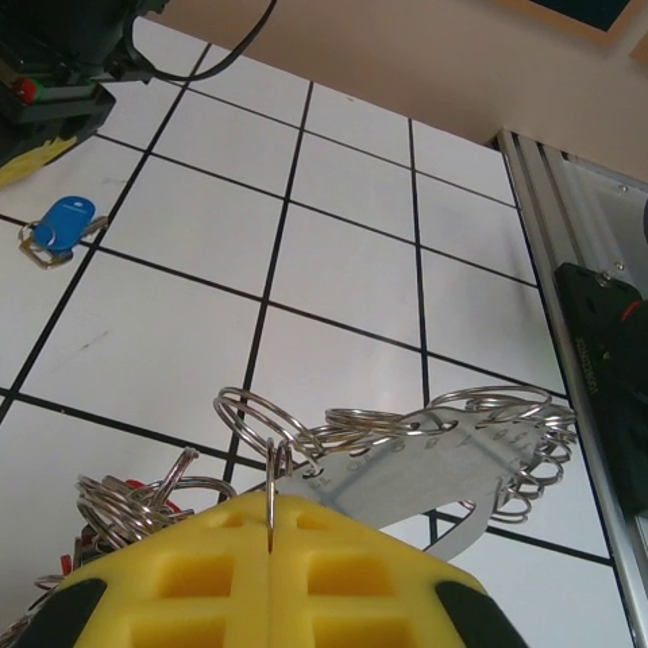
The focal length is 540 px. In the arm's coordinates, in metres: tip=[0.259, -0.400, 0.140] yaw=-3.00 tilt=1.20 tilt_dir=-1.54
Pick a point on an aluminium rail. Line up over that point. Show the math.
Aluminium rail: at (571, 351)
Going straight down, the gripper lands: below the picture
Offset right in the picture ≈ 0.250 m
Offset up in the picture ≈ 0.192 m
Picture right, in the arm's axes = (cos(yaw), sin(yaw)) = (cos(-3.00), sin(-3.00)) = (-0.990, -0.141)
Picture up, in the arm's axes = (-sin(yaw), cos(yaw)) = (0.141, -0.990)
Move = offset right × picture right + offset up × picture up = 0.250 × (-0.990, -0.141) + 0.192 × (0.141, -0.990) = (-0.220, -0.225) m
Target = tip + move = (0.259, -0.400) + (-0.220, -0.225) = (0.039, -0.625) m
Length of the move = √((-0.220)² + (-0.225)²) = 0.315 m
Already lined up (within 0.02 m)? 0.315 ≥ 0.02, so no
